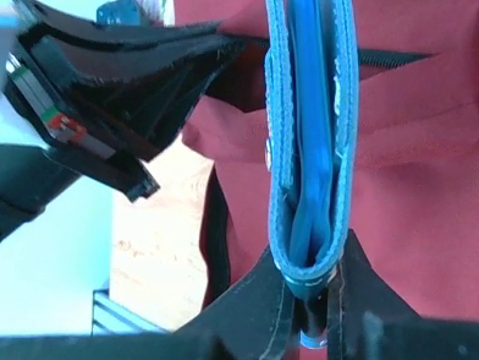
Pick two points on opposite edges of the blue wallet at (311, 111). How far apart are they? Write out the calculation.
Actual size ≈ 1.7 cm
Endpoints: (268, 113), (357, 110)
Apparent size = √((357 − 268)² + (113 − 110)²) = 89 px
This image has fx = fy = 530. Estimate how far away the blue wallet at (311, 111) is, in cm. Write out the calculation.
Depth = focal length × actual size / apparent size = 530 × 1.7 / 89 = 10.1 cm
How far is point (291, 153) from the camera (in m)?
0.10
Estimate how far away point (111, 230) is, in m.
0.77
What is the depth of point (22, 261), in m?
0.74
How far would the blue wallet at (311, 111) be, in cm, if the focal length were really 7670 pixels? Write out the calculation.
Depth = focal length × actual size / apparent size = 7670 × 1.7 / 89 = 146.5 cm
